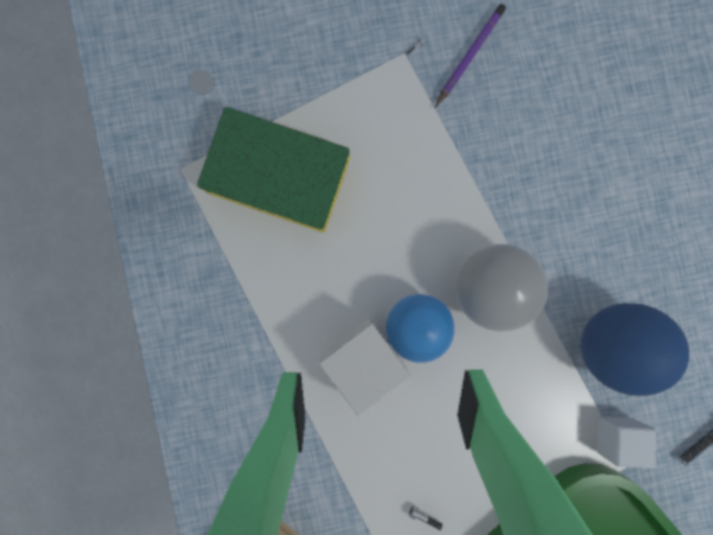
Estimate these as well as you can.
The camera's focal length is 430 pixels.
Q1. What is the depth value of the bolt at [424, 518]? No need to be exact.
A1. Looks like 13 in.

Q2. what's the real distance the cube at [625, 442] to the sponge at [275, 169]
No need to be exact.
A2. Somewhere around 13 in.

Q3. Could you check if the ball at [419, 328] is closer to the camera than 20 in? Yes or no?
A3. yes

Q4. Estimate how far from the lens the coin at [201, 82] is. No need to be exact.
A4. 14 in from the camera.

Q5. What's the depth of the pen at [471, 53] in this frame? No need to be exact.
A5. I'd say 14 in.

